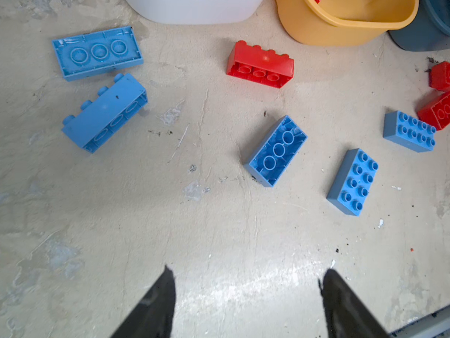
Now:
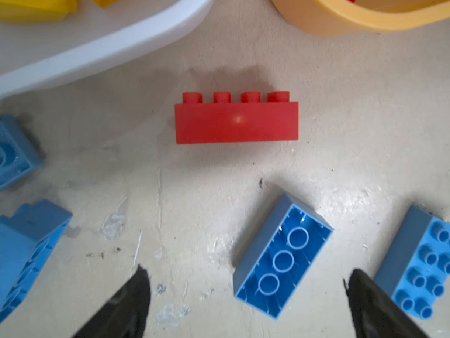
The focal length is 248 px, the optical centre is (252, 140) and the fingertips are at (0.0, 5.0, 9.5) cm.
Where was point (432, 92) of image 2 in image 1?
[354, 90]
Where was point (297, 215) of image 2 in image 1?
[288, 122]
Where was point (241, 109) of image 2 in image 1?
[267, 54]
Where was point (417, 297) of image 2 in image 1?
[353, 196]
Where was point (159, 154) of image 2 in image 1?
[209, 80]
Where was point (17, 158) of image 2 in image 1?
[130, 52]
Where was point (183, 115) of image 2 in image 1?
[238, 47]
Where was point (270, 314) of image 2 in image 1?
[269, 182]
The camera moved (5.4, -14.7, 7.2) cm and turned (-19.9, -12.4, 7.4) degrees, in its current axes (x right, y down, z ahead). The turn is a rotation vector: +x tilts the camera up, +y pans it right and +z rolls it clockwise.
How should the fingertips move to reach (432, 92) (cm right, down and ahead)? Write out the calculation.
In image 1: (354, 90)
Lens distortion: small
Corrected for the turn = (354, 90) rotated by (19.9, 12.4, -7.4) degrees = (433, -48)
Disparity in y = -48 - 92 = -140 px
Pixels from centre = -48 - 140 = -188 px
Depth = (focal length * move down - pixels from centre * move ahead) / disparity = (248 * (-14.7) - (-188) * 7.2) / (-140) = (-3645.6 - (-1353.6)) / (-140) = -2292 / (-140) = 16.4 cm
Right of the camera ≈ 12.0 cm
Down from the camera ≈ -3.0 cm
Offset = (right, down, depth) - fingertips = (12.0, -3.0, 16.4) - (0.0, 5.0, 9.5) = (12.0, -8.0, 6.9) cm
Would closing now pinch that exact spot? no
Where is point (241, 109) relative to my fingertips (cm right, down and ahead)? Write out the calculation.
In image 1: (267, 54)
Lens distortion: small
Corrected for the turn = (267, 54) rotated by (19.9, 12.4, -7.4) degrees = (312, -73)
Disparity in y = -73 - 109 = -182 px
Pixels from centre = -73 - 140 = -213 px
Depth = (focal length * move down - pixels from centre * move ahead) / disparity = (248 * (-14.7) - (-213) * 7.2) / (-182) = (-3645.6 - (-1533.6)) / (-182) = -2112 / (-182) = 11.6 cm
Right of the camera ≈ -0.5 cm
Down from the camera ≈ -1.3 cm
Offset = (right, down, depth) - fingertips = (-0.5, -1.3, 11.6) - (0.0, 5.0, 9.5) = (-0.5, -6.3, 2.1) cm
Would closing now pinch that exact spot? no
